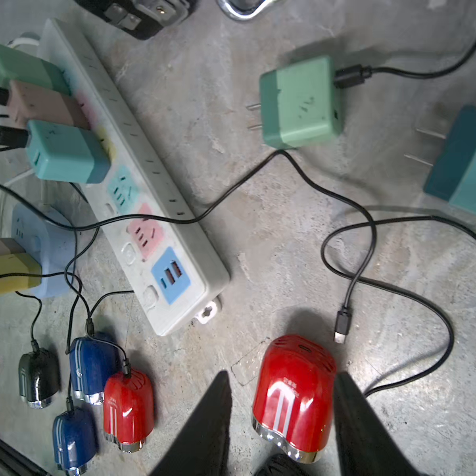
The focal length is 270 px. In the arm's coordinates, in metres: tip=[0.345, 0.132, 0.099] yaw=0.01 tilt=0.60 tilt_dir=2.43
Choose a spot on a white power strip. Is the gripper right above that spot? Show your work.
White power strip: pixel (171, 265)
Going straight down, the gripper lands at: (343, 306)
Offset right in the image ≈ -0.130 m
Offset up in the image ≈ 0.019 m
Image right, in the arm's axes = (cos(yaw), sin(yaw)) = (cos(0.01), sin(0.01)) = (1.000, 0.010)
Image up, in the arm's axes = (-sin(yaw), cos(yaw)) = (-0.010, 1.000)
Move = offset right · image right + offset up · image up = -0.130 · (1.000, 0.010) + 0.019 · (-0.010, 1.000) = (-0.130, 0.018) m
Goal = tip + move = (0.345, 0.132) + (-0.130, 0.018) = (0.215, 0.150) m
Distance to move = √((-0.130)² + 0.018²) = 0.131 m
Lined up (within 0.02 m)? 0.131 ≥ 0.02, so no
